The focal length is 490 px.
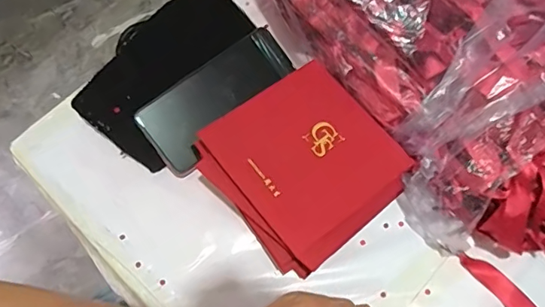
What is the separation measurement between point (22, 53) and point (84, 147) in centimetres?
121.9

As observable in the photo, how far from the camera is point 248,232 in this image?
467mm

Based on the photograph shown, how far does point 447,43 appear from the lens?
1.389 feet

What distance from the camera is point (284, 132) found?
1.440ft

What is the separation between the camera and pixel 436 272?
17.67 inches

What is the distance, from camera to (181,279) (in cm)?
45.3

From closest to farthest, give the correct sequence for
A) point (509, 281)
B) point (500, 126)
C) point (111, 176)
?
point (500, 126), point (509, 281), point (111, 176)

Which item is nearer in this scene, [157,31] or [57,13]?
[157,31]

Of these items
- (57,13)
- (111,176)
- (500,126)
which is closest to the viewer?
(500,126)

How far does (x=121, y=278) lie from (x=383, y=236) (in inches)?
9.81

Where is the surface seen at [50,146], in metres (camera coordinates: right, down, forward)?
(-0.228, -0.007, 0.500)

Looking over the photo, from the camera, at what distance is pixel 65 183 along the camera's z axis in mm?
493

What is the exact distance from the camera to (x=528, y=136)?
1.277 feet

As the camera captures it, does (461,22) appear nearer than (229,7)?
Yes

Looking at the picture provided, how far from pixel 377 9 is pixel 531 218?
0.721 feet

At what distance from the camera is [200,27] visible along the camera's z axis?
499mm

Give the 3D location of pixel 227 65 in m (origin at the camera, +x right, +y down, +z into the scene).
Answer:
(-0.045, -0.090, 0.494)

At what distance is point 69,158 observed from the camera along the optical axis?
0.496m

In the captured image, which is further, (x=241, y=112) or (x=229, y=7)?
(x=229, y=7)

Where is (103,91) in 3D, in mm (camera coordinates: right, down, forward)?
(-170, -63, 491)

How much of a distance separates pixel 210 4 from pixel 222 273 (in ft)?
0.888

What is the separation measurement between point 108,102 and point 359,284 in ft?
0.993

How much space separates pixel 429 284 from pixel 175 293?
0.233m
